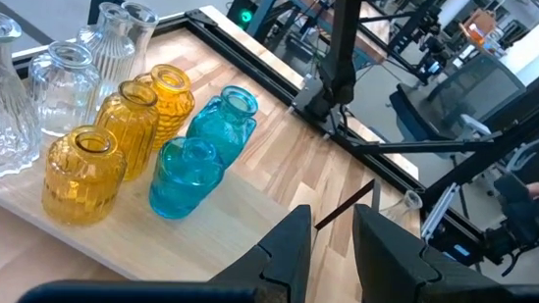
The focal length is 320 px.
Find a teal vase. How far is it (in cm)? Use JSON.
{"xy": [223, 124], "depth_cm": 36.5}
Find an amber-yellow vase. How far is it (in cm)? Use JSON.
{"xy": [127, 117], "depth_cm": 30.6}
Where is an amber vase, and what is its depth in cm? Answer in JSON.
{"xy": [166, 78], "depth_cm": 36.4}
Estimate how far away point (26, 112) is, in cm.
28.2
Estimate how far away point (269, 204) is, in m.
0.473
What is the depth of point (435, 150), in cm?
75.8
